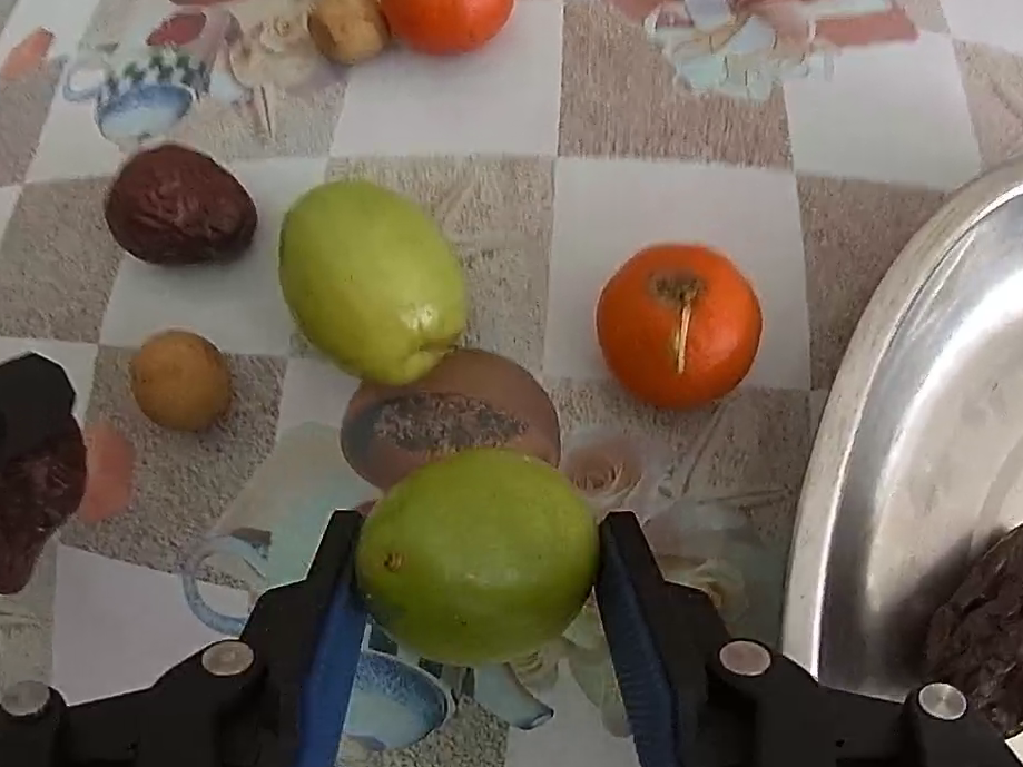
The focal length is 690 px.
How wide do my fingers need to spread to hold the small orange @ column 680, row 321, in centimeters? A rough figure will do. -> 3
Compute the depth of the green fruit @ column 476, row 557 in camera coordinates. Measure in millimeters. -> 87
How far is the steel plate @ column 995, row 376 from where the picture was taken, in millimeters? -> 140
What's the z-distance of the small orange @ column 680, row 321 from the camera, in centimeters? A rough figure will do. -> 13
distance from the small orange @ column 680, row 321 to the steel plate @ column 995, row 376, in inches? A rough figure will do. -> 4
